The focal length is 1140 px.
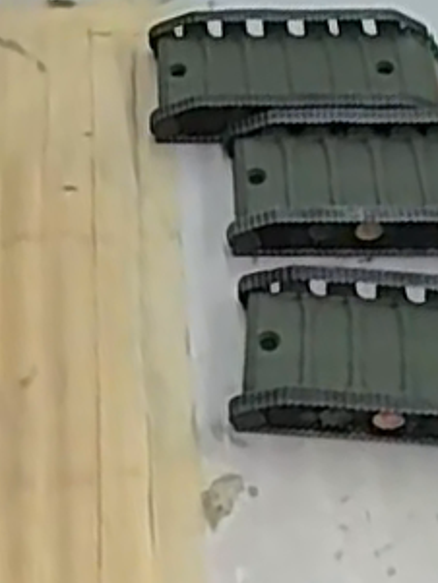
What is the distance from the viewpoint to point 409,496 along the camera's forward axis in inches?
11.42

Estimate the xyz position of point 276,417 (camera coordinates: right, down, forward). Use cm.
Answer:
(1.5, 3.2, 29.2)

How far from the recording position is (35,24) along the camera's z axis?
15.09 inches

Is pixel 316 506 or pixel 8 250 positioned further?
pixel 8 250

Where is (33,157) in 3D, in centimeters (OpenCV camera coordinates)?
(-5.5, -4.0, 34.2)

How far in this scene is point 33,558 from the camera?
270mm

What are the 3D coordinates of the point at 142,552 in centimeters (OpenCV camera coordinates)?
(-1.8, 6.1, 27.5)

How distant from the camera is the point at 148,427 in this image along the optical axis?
0.969ft

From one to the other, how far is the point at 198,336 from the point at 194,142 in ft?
0.231

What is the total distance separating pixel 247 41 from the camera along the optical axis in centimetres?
36.7

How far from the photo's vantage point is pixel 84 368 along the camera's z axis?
11.78 inches

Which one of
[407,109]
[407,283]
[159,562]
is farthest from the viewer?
[407,109]

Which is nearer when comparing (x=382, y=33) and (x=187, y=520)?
(x=187, y=520)

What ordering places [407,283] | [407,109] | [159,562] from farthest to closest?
[407,109]
[407,283]
[159,562]

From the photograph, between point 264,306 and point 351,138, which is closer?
point 264,306

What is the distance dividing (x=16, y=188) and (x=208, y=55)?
0.078 metres

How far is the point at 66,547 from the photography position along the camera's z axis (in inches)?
10.68

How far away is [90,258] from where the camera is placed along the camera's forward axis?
320 millimetres

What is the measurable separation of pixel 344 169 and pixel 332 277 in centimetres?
4.2

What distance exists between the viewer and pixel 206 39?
0.366m

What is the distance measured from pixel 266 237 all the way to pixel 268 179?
0.065 ft

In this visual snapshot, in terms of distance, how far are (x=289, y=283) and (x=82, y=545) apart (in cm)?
8.8

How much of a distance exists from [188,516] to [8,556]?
44 mm
